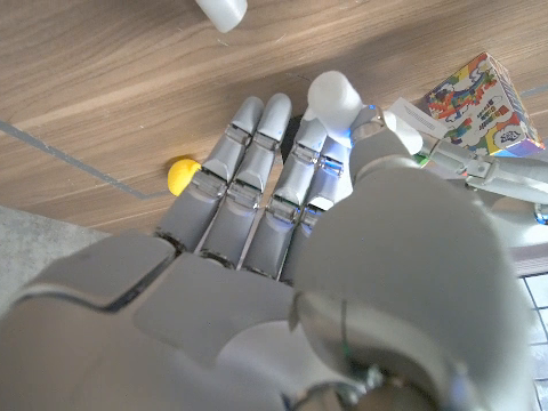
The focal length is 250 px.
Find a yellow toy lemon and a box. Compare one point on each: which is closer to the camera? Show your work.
Yellow toy lemon: at (183, 169), depth ≈ 43.1 cm
Box: at (473, 102), depth ≈ 35.1 cm
Comparison: 35.1 < 43.1
Answer: box
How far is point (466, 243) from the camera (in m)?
0.049
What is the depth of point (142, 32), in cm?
23.9
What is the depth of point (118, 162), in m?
0.424
